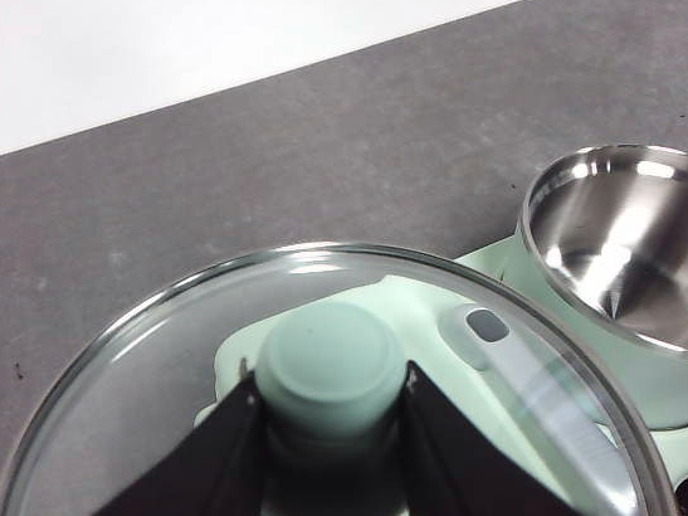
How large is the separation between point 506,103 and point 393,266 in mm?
509

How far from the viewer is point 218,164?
58.7 cm

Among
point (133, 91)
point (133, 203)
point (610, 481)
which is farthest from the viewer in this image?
point (133, 91)

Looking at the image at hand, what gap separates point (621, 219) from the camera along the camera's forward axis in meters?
0.402

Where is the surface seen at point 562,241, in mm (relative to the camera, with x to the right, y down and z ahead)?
(149, -12, 394)

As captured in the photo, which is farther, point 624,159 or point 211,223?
point 211,223

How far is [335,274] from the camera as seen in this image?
0.185 m

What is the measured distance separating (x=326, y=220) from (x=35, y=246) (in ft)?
0.870

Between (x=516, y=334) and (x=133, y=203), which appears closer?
(x=516, y=334)

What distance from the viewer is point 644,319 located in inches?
15.96

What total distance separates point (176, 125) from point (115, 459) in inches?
21.02

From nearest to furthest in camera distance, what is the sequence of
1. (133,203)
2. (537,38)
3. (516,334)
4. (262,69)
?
(516,334), (133,203), (262,69), (537,38)

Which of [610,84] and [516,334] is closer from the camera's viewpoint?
[516,334]

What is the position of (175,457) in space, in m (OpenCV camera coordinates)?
(-0.025, 0.029, 0.085)

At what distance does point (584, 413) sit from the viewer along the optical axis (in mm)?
154

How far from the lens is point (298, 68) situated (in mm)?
696

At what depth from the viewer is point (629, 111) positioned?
62.4 cm

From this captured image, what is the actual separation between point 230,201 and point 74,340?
0.187 metres

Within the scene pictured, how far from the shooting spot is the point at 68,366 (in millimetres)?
157

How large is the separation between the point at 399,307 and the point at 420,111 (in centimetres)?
49.2

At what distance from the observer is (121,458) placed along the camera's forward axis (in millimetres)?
153

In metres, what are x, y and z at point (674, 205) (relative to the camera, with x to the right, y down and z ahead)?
(0.222, -0.035, 0.389)

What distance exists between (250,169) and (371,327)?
49.8 centimetres
